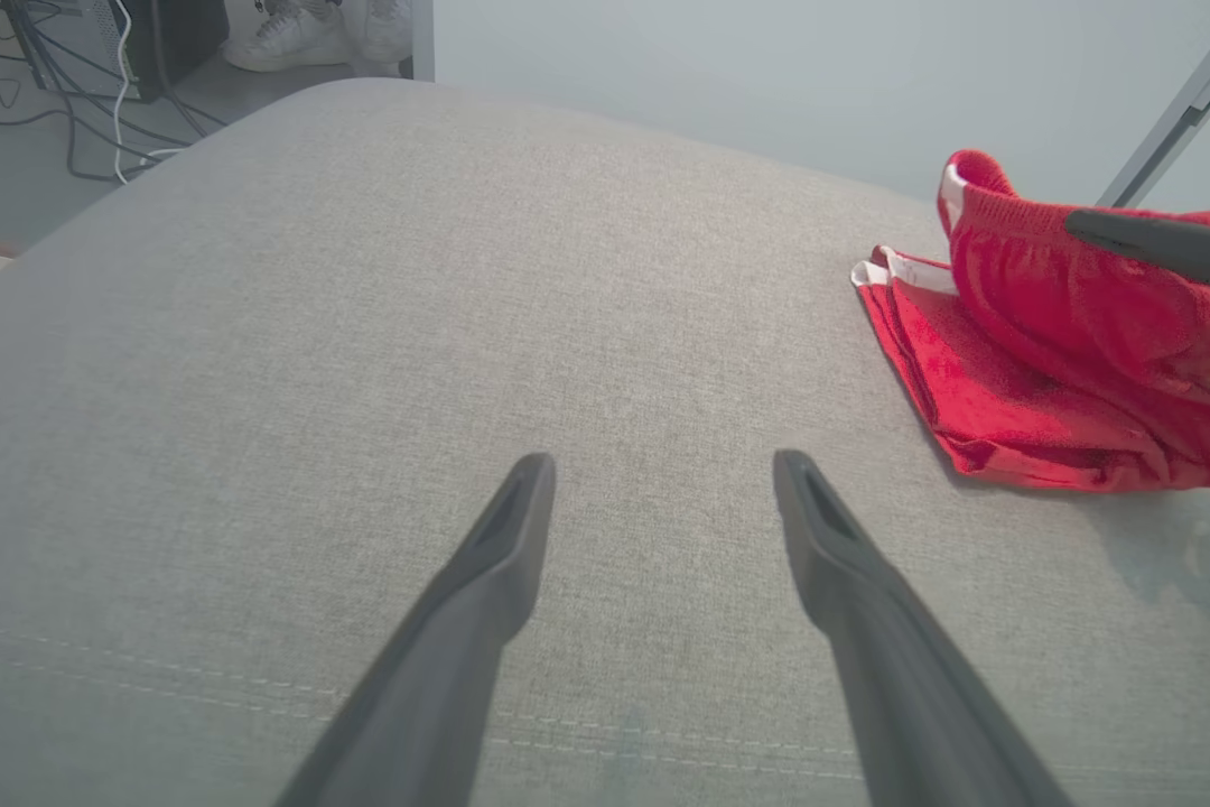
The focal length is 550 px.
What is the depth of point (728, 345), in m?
0.26
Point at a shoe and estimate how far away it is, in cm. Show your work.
Position in the image: (297, 40)
Edges: (225, 43), (343, 29)
Size in the image = √((343 - 225)² + (43 - 29)²) = 119 px
Physical size ≈ 28.6 cm
Depth = focal length · physical size / size in the image = 550 · 28.6 / 119 = 132.2 cm
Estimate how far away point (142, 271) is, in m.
0.22
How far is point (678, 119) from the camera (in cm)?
74.2
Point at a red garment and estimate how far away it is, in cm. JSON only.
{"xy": [1054, 362], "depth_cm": 26.4}
